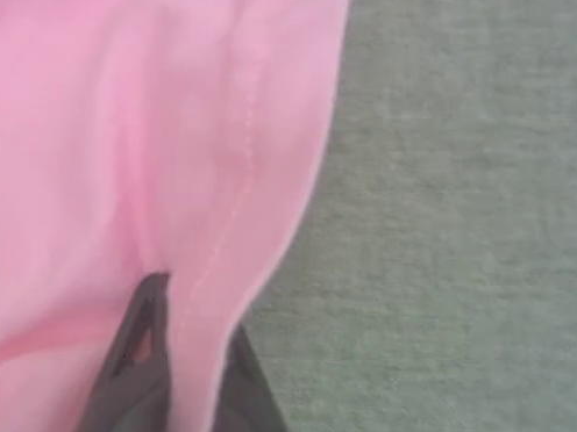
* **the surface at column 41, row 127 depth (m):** 0.115
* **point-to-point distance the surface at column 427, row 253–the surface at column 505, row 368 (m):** 0.024
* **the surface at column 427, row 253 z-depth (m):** 0.112
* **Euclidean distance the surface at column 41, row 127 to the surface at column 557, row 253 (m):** 0.102
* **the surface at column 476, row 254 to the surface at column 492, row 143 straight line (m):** 0.021
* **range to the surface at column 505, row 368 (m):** 0.111
